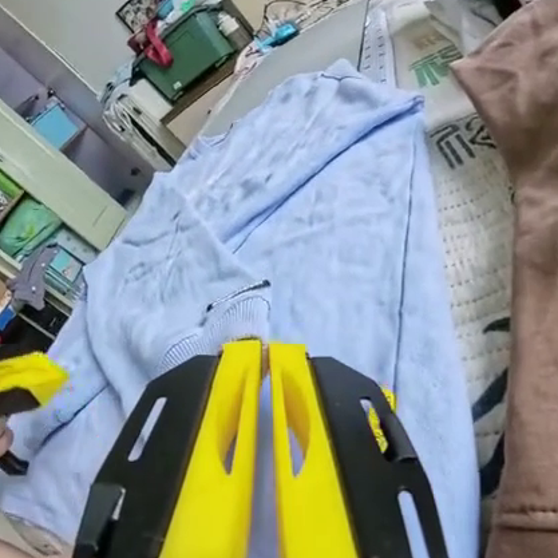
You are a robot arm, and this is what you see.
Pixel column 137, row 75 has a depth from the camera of 213.8 centimeters.
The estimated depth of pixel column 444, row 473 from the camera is 13.4 centimeters.
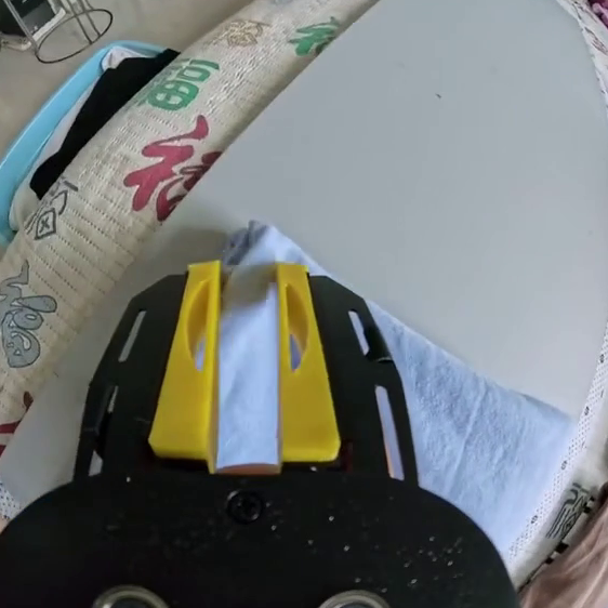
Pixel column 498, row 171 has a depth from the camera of 26.3 centimeters.
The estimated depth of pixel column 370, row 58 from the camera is 26.6 centimeters.
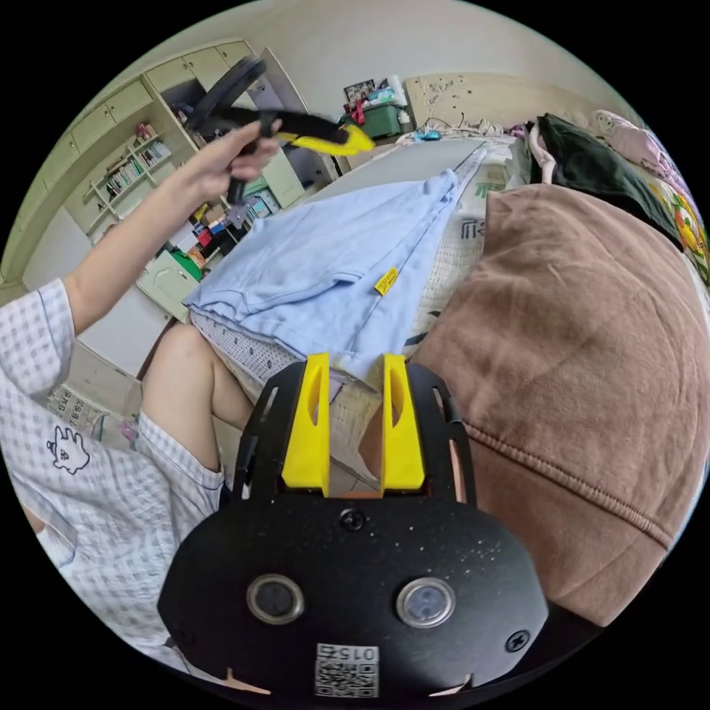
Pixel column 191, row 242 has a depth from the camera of 170.2 centimeters.
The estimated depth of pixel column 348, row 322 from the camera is 22.8 centimeters.
